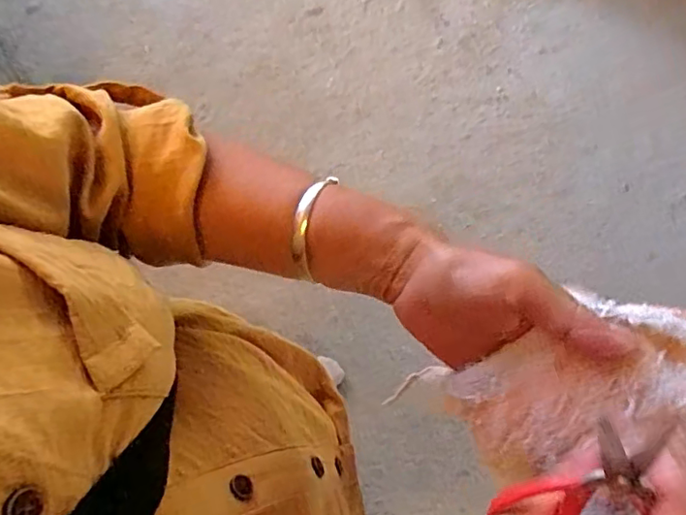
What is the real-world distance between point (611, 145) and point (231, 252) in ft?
4.043

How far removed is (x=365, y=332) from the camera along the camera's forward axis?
4.110 feet

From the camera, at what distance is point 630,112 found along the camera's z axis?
4.490 feet

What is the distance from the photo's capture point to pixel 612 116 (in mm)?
1359

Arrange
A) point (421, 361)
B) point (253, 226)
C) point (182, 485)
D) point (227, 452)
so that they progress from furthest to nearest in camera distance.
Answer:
1. point (421, 361)
2. point (253, 226)
3. point (227, 452)
4. point (182, 485)

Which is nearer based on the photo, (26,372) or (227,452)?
(26,372)

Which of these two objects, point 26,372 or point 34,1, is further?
point 34,1

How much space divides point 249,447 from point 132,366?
0.328ft

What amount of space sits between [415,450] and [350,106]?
79.9 centimetres

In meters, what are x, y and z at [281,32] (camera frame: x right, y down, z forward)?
(-0.147, -0.546, 1.439)

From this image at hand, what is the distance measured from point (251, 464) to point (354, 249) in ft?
0.407

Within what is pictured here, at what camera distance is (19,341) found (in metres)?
0.210

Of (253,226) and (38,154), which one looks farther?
(253,226)

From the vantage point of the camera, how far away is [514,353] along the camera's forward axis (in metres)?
0.267

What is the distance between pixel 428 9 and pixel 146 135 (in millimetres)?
1323

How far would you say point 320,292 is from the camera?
1313 millimetres

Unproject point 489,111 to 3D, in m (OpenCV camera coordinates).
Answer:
(0.358, -0.352, 1.383)

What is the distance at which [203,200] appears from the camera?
1.070 ft

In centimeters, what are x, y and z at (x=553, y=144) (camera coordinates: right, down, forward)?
(50.3, -26.4, 134.1)

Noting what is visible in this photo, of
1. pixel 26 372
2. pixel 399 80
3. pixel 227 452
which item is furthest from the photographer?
pixel 399 80

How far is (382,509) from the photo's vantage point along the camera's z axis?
1133 millimetres

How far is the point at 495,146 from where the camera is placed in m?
1.347
